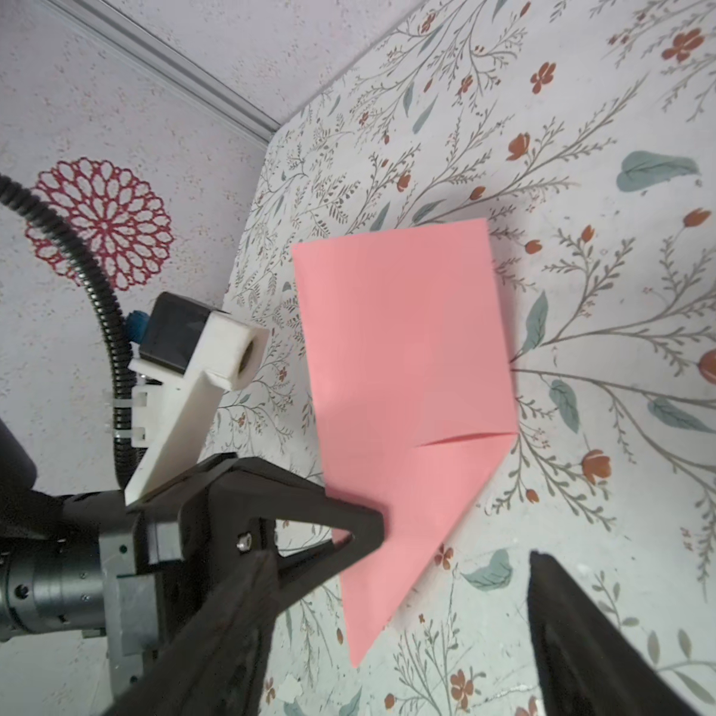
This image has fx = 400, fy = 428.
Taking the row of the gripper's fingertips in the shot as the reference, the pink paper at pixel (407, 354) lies above it.
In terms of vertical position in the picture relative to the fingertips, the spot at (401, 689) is further down.
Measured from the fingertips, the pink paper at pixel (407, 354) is 11.2 cm away.
